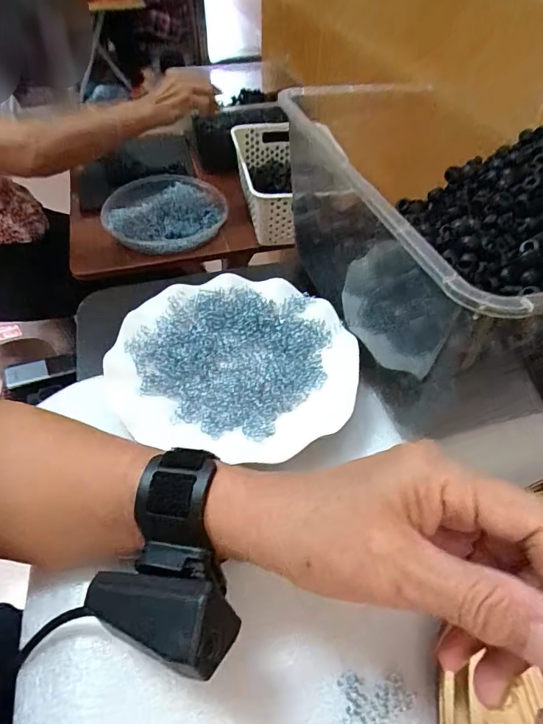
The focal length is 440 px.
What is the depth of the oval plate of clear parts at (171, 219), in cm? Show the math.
Edges: (100, 215), (228, 215)
Physical span ≈ 25.2 cm
Span in the image = 228 - 100 = 128 px
Depth = focal length · physical span / span in the image = 440 · 25.2 / 128 = 86.6 cm
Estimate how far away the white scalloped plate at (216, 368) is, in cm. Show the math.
Edges: (103, 368), (358, 368)
Physical span ≈ 19.8 cm
Span in the image = 358 - 103 = 255 px
Depth = focal length · physical span / span in the image = 440 · 19.8 / 255 = 34.2 cm
